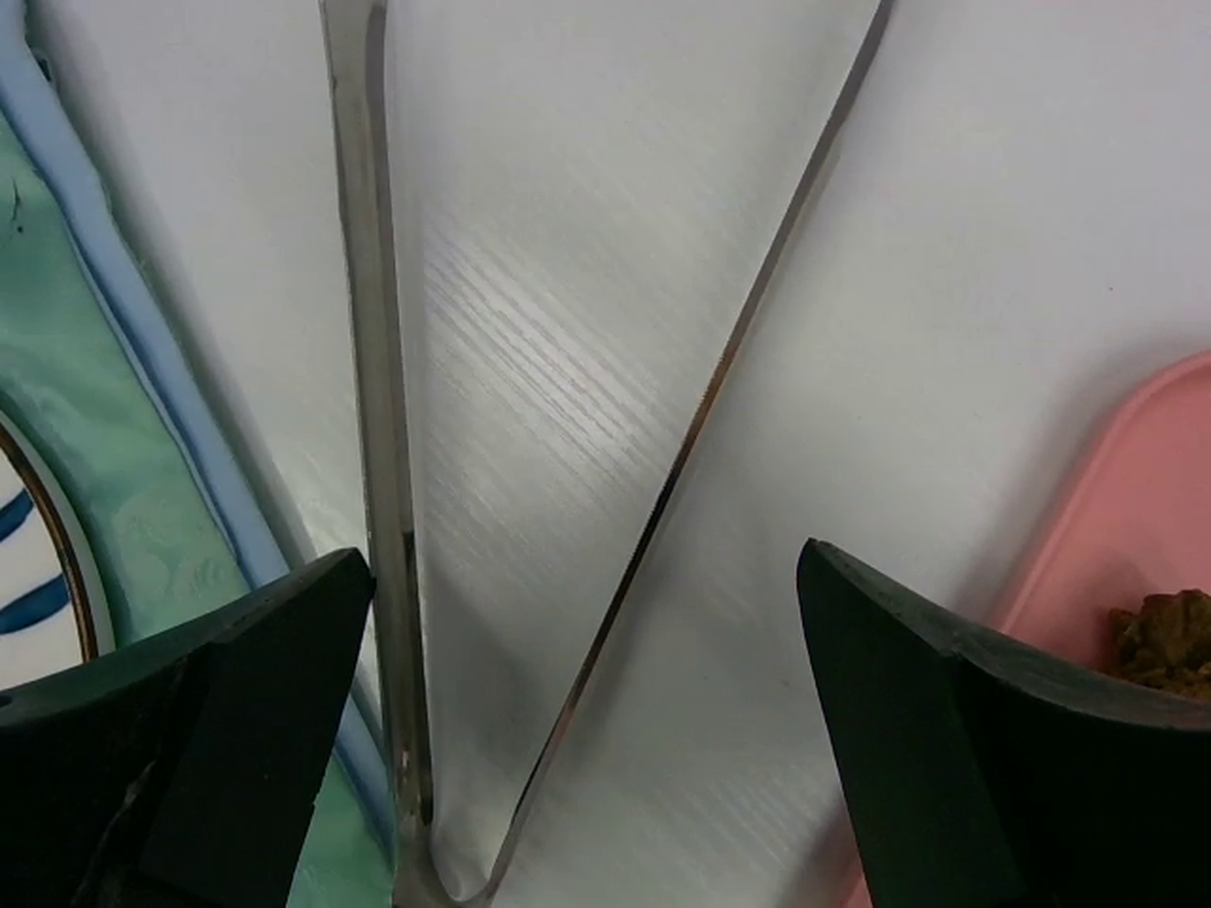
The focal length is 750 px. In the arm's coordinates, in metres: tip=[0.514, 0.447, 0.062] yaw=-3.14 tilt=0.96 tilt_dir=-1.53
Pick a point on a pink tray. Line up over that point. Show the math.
Pink tray: pixel (1136, 492)
Going straight down, the gripper lands at: (592, 552)
Error right in the picture ≈ 0.117 m
Error up in the picture ≈ 0.012 m
Picture right, in the arm's axes = (cos(yaw), sin(yaw)) = (cos(-3.14), sin(-3.14)) = (-1.000, -0.002)
Picture up, in the arm's axes = (-sin(yaw), cos(yaw)) = (0.002, -1.000)
Move = error right × picture right + error up × picture up = 0.117 × (-1.000, -0.002) + 0.012 × (0.002, -1.000) = (-0.117, -0.012) m
Goal = tip + move = (0.514, 0.447) + (-0.117, -0.012) = (0.397, 0.435) m
Length of the move = √((-0.117)² + (-0.012)²) = 0.118 m
Lined up to begin with (within 0.02 m)? 0.118 ≥ 0.02, so no
